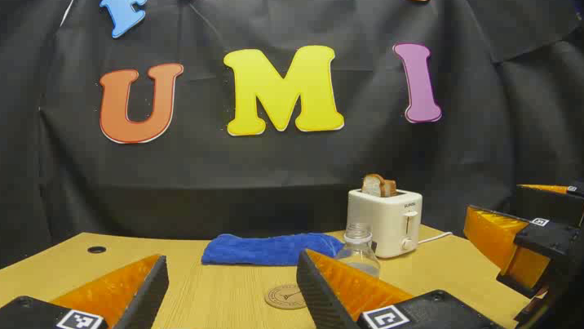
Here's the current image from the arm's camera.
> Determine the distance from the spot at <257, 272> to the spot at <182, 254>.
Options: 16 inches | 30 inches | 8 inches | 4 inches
8 inches
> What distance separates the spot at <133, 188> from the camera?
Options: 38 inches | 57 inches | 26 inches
26 inches
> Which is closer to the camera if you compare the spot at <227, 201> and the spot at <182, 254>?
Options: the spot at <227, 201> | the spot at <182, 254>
the spot at <182, 254>
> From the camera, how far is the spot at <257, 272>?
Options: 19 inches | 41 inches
19 inches
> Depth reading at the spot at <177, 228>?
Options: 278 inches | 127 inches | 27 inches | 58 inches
27 inches
